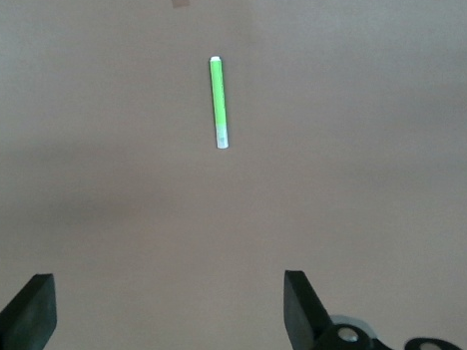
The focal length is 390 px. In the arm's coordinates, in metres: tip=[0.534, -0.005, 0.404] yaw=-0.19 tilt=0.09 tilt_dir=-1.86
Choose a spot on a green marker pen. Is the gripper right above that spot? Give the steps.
Green marker pen: at (216, 61)
Where the gripper would land: (191, 125)
Gap right in the image ≈ 0.037 m
Gap up in the image ≈ 0.092 m
Image right, in the arm's axes = (cos(yaw), sin(yaw)) = (cos(-0.19), sin(-0.19)) = (0.982, -0.189)
Image up, in the arm's axes = (-sin(yaw), cos(yaw)) = (0.189, 0.982)
Move = gap right × image right + gap up × image up = 0.037 × (0.982, -0.189) + 0.092 × (0.189, 0.982) = (0.054, 0.083) m
New position = tip + move = (0.534, -0.005) + (0.054, 0.083) = (0.588, 0.078) m
Length of the move = √(0.054² + 0.083²) = 0.099 m
Lined up (within 0.02 m)? 0.099 ≥ 0.02, so no
